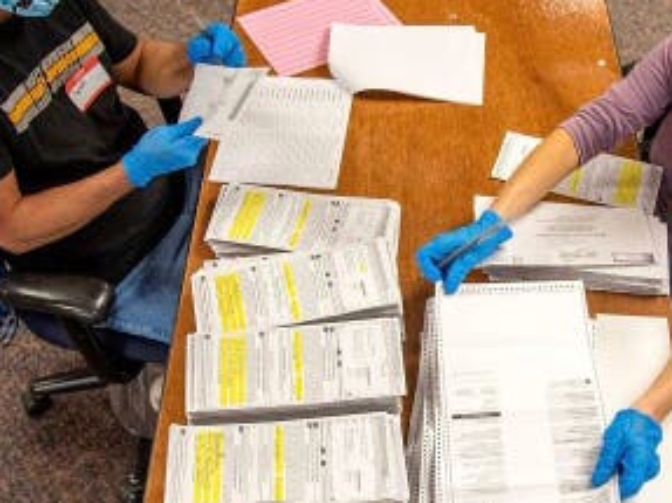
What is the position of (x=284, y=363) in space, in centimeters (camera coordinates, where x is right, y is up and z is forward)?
(-6, -14, 116)

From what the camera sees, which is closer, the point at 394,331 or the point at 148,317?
the point at 394,331

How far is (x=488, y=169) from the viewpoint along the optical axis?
1.48m

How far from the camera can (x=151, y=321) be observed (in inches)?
62.8

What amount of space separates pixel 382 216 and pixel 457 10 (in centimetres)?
56

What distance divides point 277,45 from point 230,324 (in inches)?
26.3

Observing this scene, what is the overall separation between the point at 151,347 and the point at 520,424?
0.75 m

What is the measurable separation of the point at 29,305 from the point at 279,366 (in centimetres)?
49

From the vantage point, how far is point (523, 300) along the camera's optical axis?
3.94ft

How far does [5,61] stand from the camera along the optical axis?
1403mm

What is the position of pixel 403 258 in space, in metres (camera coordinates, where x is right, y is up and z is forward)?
(0.10, -0.01, 1.37)

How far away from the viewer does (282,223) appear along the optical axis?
4.57ft

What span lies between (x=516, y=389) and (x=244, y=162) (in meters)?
0.62

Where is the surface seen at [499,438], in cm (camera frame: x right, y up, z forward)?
(20, -22, 109)

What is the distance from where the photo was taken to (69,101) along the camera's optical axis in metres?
1.56

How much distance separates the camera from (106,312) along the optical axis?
1.42 meters

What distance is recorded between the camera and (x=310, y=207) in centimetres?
141

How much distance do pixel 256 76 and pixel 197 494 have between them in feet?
2.61

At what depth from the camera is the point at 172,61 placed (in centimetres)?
176

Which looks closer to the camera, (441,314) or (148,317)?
(441,314)

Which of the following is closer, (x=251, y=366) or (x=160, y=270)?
(x=251, y=366)
